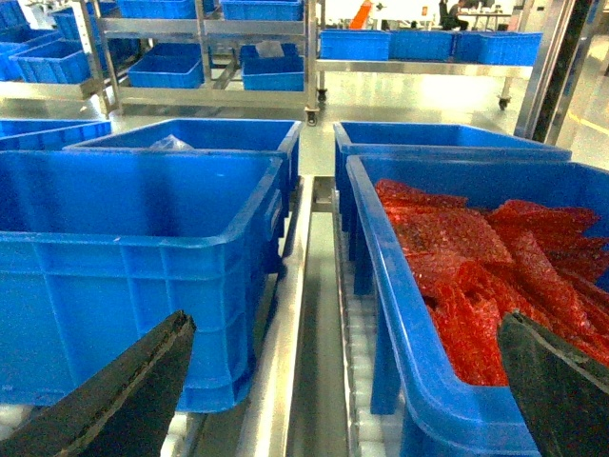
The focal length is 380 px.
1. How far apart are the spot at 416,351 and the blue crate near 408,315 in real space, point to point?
It's about 2.6cm.
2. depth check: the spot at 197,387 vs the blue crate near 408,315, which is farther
Looks like the spot at 197,387.
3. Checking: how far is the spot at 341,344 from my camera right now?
Roughly 45.8cm.
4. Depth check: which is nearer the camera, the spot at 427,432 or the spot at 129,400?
The spot at 129,400 is closer.
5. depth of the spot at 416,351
Estimated at 16.8cm.
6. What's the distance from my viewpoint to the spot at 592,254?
About 47.6cm.
